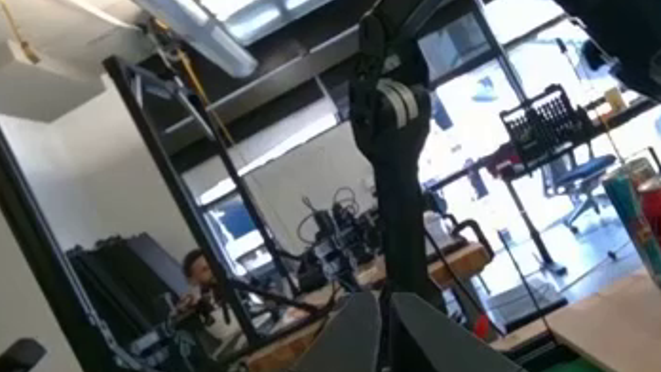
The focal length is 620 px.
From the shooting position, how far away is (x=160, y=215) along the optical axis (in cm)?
403.6

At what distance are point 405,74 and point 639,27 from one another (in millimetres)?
241

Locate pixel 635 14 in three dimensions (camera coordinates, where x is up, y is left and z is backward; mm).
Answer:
(117, -208, -424)

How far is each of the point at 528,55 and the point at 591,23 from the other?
3927 millimetres

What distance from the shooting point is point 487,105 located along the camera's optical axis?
415.3cm

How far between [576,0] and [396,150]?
236mm

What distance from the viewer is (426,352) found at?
80mm

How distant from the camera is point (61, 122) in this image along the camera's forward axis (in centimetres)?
415.5

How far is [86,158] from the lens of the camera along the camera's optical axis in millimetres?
4117

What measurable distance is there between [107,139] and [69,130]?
267 mm

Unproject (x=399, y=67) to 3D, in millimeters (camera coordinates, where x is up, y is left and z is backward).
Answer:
(116, -69, -613)

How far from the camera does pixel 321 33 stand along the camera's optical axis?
14.818ft

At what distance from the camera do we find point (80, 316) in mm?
770

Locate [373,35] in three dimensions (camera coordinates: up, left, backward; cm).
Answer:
(14.3, -4.1, -59.7)

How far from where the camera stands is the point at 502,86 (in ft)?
13.641

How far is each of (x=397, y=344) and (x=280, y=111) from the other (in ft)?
14.827

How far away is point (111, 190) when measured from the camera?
160.46 inches
